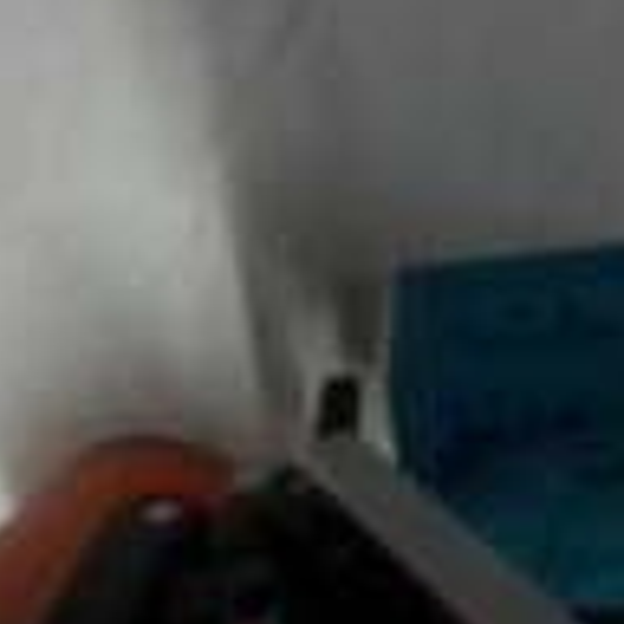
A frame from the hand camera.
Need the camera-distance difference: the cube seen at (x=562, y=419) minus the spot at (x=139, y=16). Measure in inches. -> -1.4 in
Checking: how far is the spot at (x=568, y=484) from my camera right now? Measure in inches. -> 4.9 in
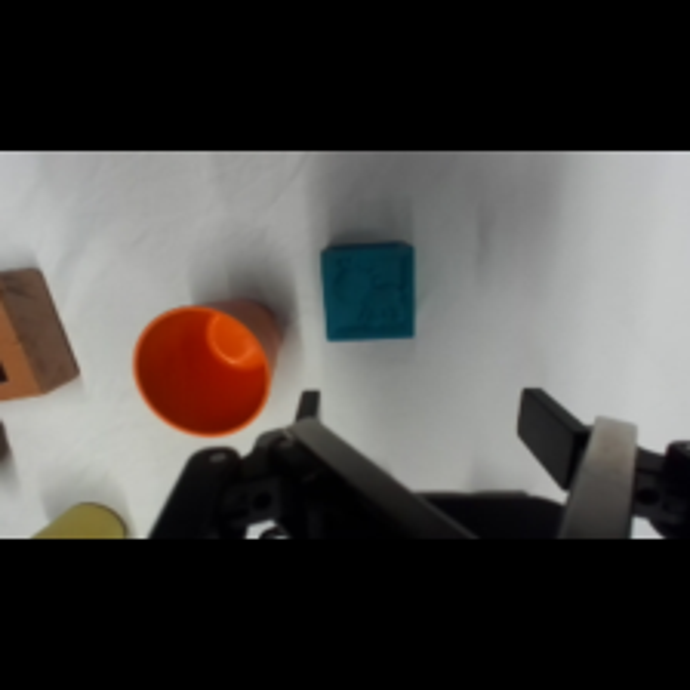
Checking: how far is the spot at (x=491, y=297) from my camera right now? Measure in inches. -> 10.4 in
